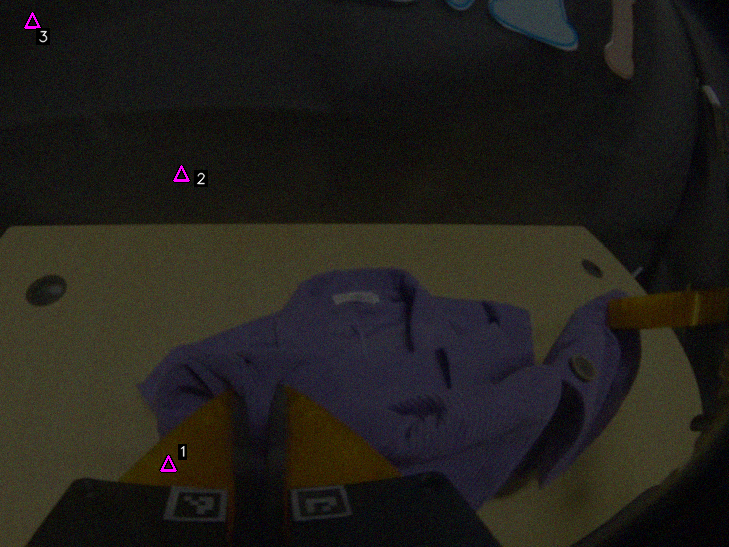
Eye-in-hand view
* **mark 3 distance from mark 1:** 0.53 meters
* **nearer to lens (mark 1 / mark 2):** Mark 1
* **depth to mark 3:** 0.16 meters
